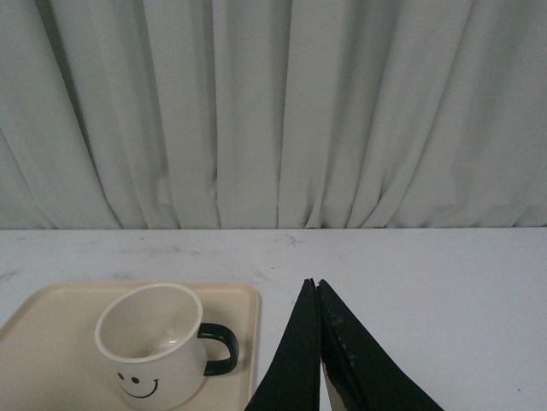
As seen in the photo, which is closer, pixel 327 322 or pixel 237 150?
pixel 327 322

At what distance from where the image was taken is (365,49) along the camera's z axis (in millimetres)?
436

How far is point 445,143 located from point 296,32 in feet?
0.88

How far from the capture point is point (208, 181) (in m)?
0.54

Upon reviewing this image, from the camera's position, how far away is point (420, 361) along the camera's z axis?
0.38 m

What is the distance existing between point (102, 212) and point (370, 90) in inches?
18.80

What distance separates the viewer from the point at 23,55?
1.403ft

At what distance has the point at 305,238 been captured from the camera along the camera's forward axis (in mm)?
584

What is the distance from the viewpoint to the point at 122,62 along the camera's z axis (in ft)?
1.39

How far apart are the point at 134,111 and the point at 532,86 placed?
1.751ft

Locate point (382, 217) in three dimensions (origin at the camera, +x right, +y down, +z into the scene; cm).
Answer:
(18.7, 1.4, 58.5)

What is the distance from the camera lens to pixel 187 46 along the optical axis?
1.361 feet

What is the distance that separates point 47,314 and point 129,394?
0.689ft

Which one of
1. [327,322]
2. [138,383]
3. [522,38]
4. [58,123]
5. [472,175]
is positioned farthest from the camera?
[472,175]

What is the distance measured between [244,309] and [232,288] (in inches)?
1.60

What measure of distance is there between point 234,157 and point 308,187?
0.411ft

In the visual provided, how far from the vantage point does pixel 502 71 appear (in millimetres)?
443

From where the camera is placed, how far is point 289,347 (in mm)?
71

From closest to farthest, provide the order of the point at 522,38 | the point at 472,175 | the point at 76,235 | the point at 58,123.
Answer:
the point at 522,38 → the point at 58,123 → the point at 472,175 → the point at 76,235

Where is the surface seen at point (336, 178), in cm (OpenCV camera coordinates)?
(9.8, -4.9, 53.6)

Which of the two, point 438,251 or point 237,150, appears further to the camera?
point 438,251

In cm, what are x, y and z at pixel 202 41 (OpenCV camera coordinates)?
(-8.7, -20.7, 41.6)

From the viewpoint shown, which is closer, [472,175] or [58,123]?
[58,123]
